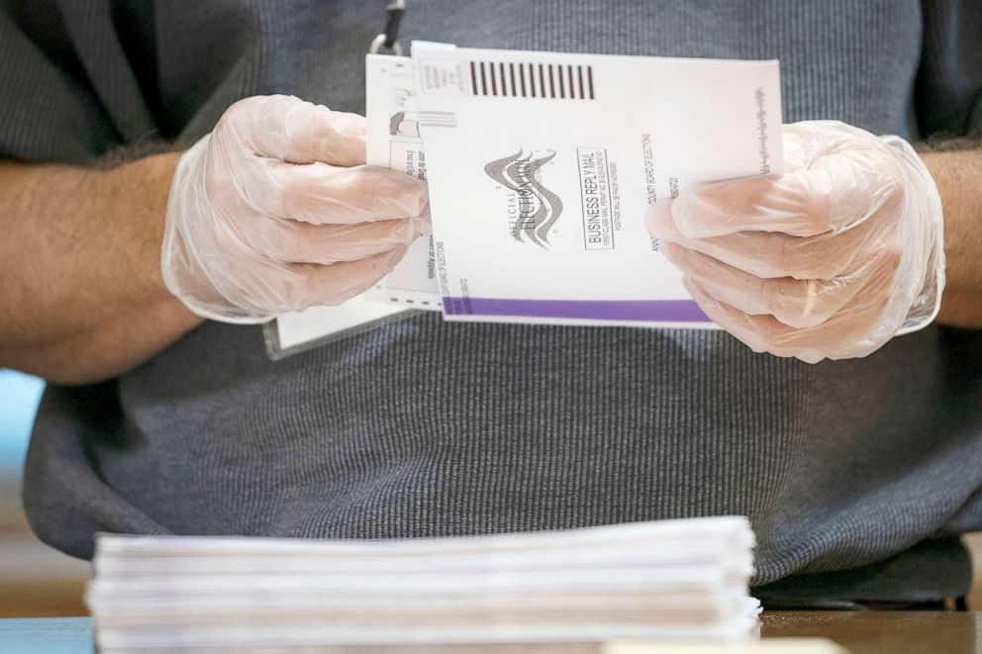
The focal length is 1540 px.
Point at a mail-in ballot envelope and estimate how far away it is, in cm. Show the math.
Position in the image: (578, 174)
Opposite edges: (433, 222), (780, 109)
Apparent size = sqrt((780 - 433)**2 + (222 - 109)**2) = 365 px
True size ~ 16.2 cm
Distance = focal length * true size / apparent size = 1540 * 16.2 / 365 = 68.4 cm
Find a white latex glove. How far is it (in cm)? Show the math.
Position in the image: (816, 245)
Opposite edges: (673, 263), (940, 231)
Apparent size = sqrt((940 - 673)**2 + (263 - 231)**2) = 269 px
True size ~ 12.8 cm
Distance = focal length * true size / apparent size = 1540 * 12.8 / 269 = 73.3 cm
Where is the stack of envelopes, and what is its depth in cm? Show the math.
Position in the image: (428, 586)
Opposite edges: (91, 596), (749, 576)
Apparent size = sqrt((749 - 91)**2 + (596 - 576)**2) = 658 px
True size ~ 21.1 cm
Distance = focal length * true size / apparent size = 1540 * 21.1 / 658 = 49.4 cm
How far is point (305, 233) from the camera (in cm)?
74.7
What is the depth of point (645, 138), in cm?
66.9
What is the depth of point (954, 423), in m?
0.879
